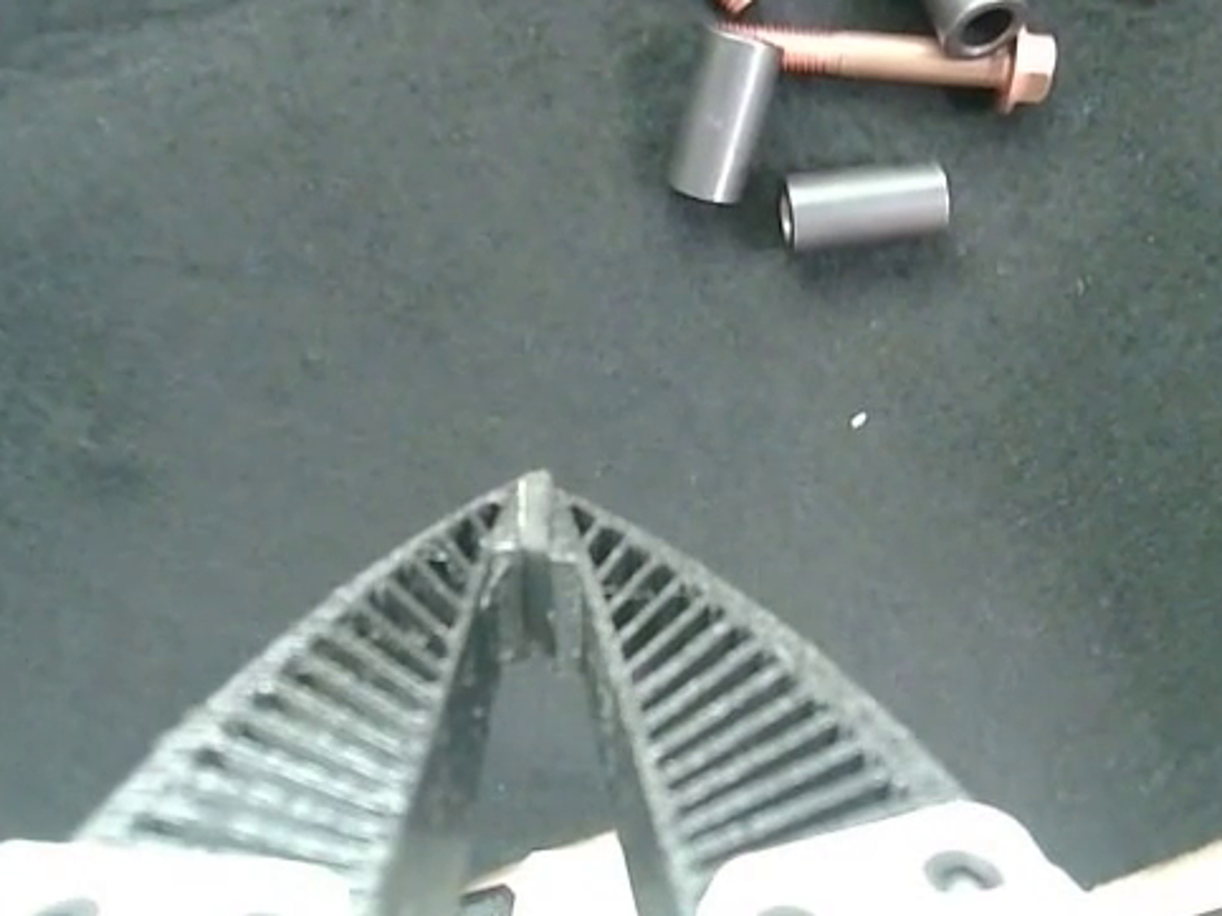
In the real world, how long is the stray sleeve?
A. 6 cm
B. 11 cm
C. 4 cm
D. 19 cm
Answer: C.
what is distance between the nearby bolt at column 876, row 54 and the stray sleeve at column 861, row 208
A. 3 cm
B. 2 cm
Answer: A.
